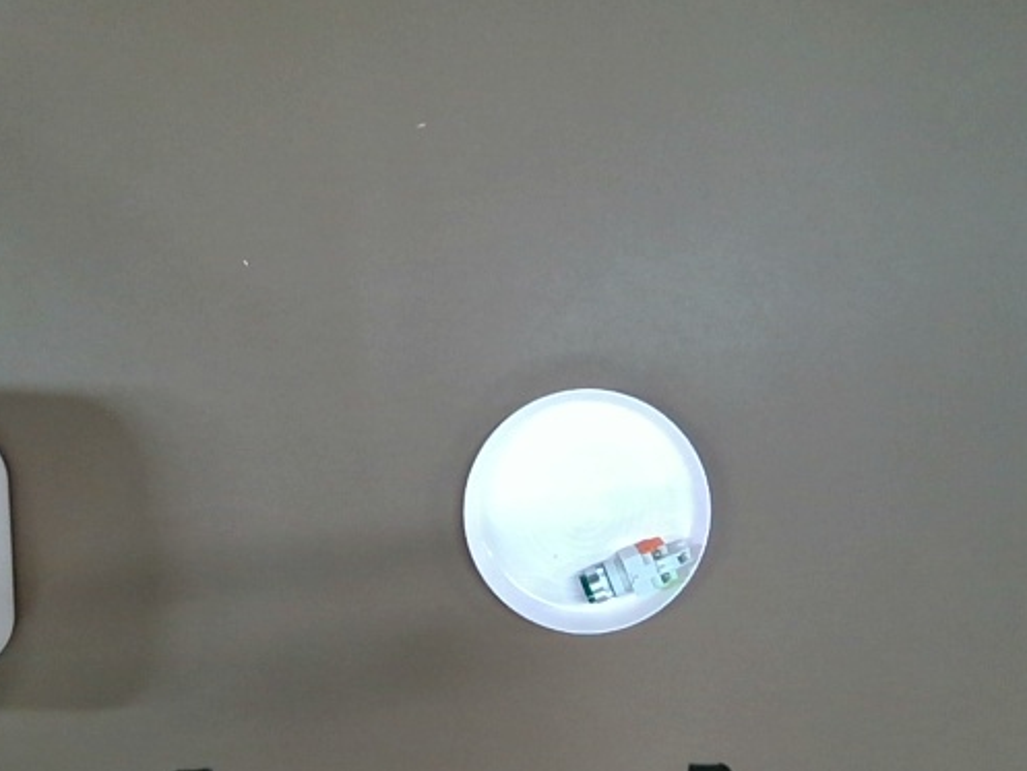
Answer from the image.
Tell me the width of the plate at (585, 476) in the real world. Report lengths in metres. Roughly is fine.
0.19 metres
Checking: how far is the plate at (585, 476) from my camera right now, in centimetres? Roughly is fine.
61 centimetres
